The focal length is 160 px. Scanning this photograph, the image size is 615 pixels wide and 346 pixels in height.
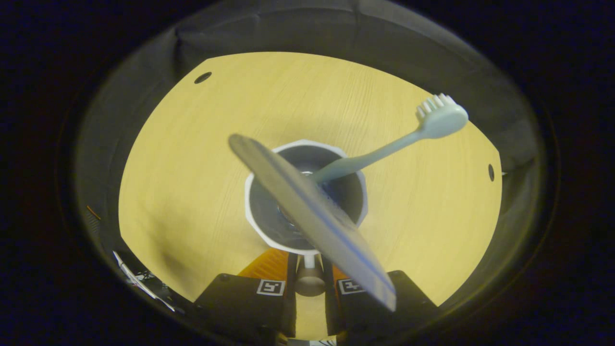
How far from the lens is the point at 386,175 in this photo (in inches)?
8.94

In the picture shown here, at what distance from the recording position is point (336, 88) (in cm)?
25.8

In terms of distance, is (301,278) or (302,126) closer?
(301,278)

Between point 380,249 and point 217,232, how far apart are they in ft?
0.883

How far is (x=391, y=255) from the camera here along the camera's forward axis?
200mm

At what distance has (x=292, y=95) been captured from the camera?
0.248 metres

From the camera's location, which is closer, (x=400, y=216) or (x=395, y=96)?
(x=400, y=216)

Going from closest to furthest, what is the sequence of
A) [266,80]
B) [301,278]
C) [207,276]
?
1. [301,278]
2. [207,276]
3. [266,80]

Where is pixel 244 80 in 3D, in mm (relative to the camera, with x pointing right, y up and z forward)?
(-144, 246, 259)

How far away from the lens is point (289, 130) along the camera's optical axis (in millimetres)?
231

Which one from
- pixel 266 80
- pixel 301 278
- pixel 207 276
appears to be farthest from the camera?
pixel 266 80

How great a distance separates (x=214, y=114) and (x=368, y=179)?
0.314 m

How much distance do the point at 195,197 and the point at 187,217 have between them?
0.052 m

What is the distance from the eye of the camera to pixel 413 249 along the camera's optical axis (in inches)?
7.78

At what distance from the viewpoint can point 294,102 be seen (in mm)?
244

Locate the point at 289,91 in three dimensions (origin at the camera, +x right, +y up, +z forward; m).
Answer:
(-0.037, 0.188, 0.251)

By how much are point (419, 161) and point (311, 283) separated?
0.914ft

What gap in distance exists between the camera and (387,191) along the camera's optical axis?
22.2cm

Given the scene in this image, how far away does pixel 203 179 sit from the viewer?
8.64 inches

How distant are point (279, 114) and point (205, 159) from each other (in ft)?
0.512

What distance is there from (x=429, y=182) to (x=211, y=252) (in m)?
0.422

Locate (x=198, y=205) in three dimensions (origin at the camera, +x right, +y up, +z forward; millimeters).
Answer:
(-192, -56, 213)

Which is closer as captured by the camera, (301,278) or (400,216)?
(301,278)
